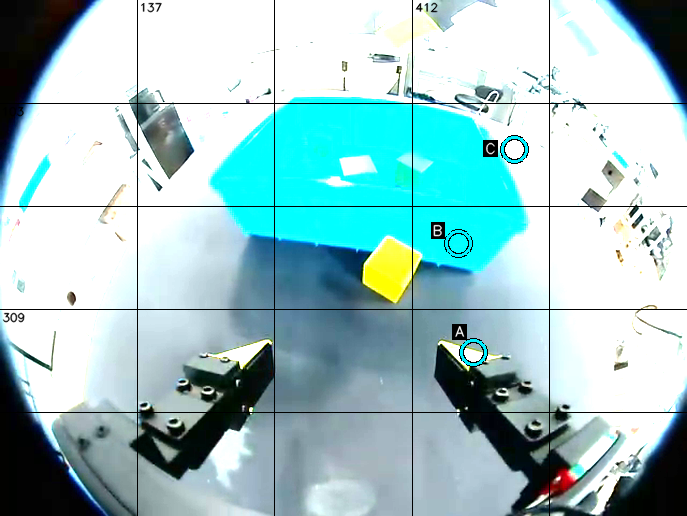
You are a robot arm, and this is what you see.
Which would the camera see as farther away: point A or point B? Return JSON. {"value": "point B"}
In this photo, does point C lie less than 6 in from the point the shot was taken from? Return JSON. {"value": false}
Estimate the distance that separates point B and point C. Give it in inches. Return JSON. {"value_in": 13.9}
